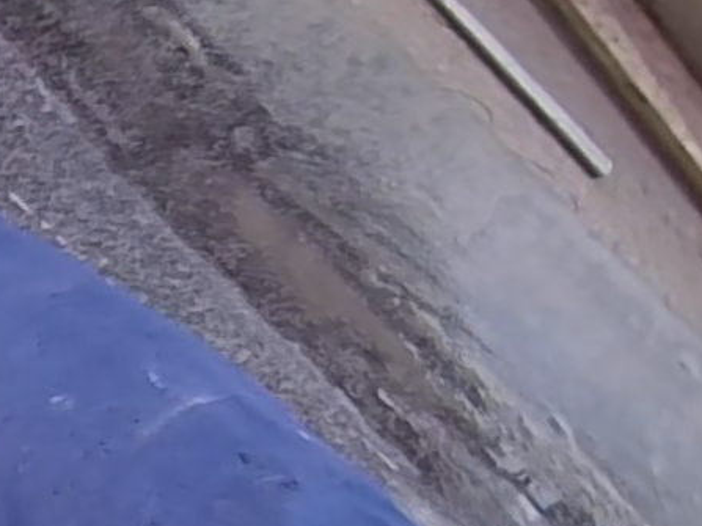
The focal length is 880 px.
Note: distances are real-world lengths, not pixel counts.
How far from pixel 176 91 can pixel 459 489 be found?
24.1 centimetres

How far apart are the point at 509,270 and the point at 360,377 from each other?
3.57 inches

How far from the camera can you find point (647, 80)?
712 mm

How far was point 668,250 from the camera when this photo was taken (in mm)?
743

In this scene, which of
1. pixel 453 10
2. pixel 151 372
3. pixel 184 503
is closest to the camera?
pixel 184 503

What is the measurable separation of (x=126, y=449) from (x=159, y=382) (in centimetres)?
1.9

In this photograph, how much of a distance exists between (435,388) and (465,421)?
0.022m

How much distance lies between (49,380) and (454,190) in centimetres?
29.8

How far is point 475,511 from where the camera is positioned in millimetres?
455

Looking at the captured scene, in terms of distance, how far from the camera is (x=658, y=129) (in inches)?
28.56

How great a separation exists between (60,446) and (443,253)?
0.973 ft

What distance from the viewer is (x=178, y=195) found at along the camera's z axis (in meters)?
0.420

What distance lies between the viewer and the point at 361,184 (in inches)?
17.37

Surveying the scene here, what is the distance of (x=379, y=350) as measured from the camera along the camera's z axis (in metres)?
0.445

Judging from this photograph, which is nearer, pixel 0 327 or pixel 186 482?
pixel 186 482

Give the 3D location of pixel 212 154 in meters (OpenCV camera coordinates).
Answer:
(-0.068, -0.053, 0.426)

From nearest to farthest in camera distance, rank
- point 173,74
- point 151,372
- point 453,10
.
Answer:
point 151,372
point 173,74
point 453,10

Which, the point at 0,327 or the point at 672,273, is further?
the point at 672,273

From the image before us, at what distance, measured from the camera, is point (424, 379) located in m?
0.451

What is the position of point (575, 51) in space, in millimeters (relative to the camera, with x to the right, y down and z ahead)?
(160, -157, 716)

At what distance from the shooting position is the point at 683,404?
1.606 feet

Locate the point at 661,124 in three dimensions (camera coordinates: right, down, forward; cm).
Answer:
(22.2, -10.0, 72.2)

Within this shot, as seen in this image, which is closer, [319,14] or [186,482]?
[186,482]
